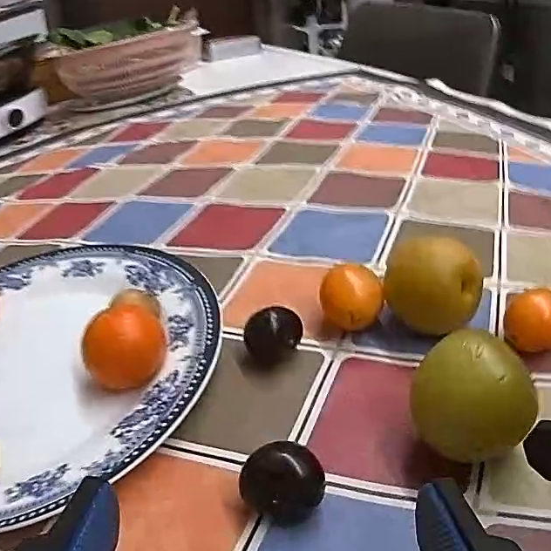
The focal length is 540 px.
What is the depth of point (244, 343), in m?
0.251
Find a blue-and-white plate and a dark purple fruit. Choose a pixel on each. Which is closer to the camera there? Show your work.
Blue-and-white plate: at (23, 383), depth ≈ 26.0 cm
Dark purple fruit: at (280, 481), depth ≈ 17.7 cm
Compare the depths: 17.7 < 26.0
Closer to the camera: dark purple fruit
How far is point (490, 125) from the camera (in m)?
0.521
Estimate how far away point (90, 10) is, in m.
1.903
